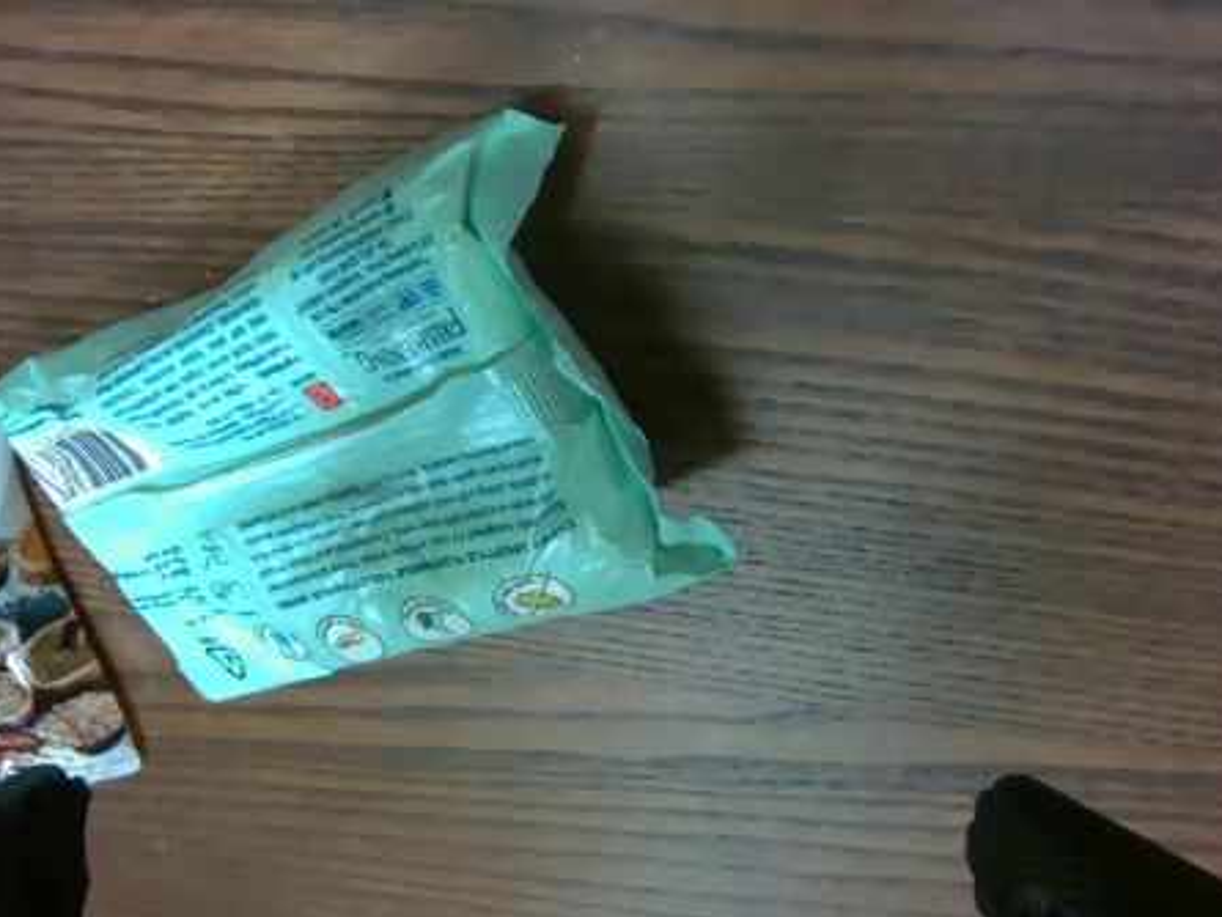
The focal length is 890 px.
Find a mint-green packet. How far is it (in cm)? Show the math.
Pixel: (341, 413)
Opposite edges: (264, 252), (428, 645)
Span in the image = sqrt((428 - 264)**2 + (645 - 252)**2) = 426 px
Actual span ~ 6.8 cm
Depth = focal length * actual span / span in the image = 890 * 6.8 / 426 = 14.2 cm
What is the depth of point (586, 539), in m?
0.131
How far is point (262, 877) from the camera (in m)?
0.244
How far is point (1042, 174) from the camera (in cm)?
12.0
